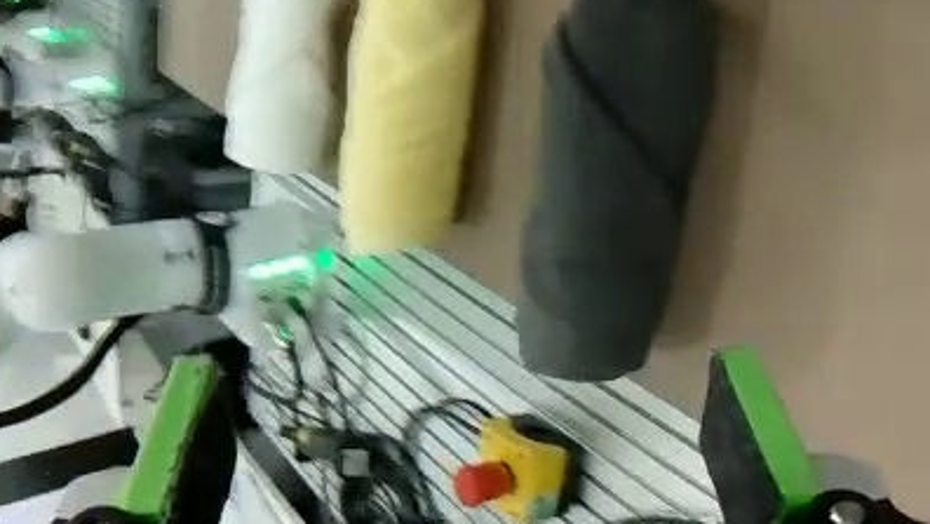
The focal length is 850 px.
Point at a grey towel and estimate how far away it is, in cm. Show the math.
Pixel: (621, 160)
Edges: (540, 159), (694, 176)
Apparent size = √((694 - 540)² + (176 - 159)²) = 155 px
True size ≈ 7.7 cm
Distance from the camera = focal length × true size / apparent size = 850 × 7.7 / 155 = 42.2 cm
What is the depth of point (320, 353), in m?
1.039
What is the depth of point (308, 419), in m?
1.101
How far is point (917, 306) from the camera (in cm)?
33.4
